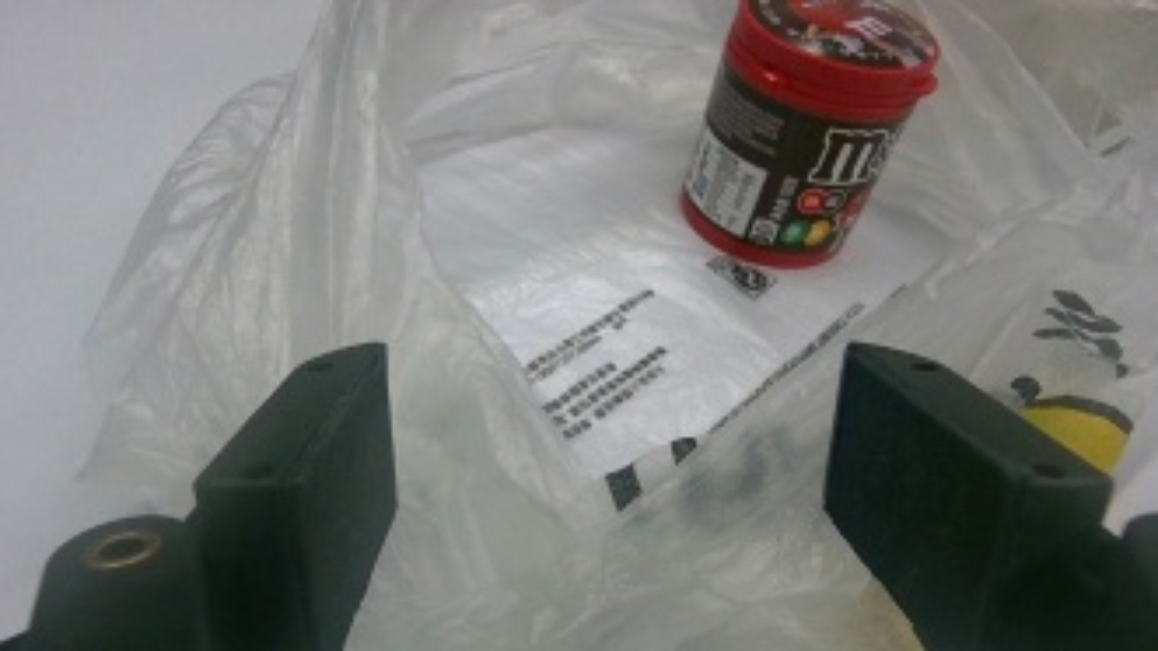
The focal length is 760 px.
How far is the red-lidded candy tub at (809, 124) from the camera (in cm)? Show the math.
Actual size ≈ 6.0 cm
Opposite edges: (708, 101), (889, 153)
Size in the image = √((889 − 708)² + (153 − 101)²) = 188 px
Distance = focal length × actual size / size in the image = 760 × 6.0 / 188 = 24.3 cm
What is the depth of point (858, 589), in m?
0.146
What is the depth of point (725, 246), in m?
0.272
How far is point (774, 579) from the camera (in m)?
0.135
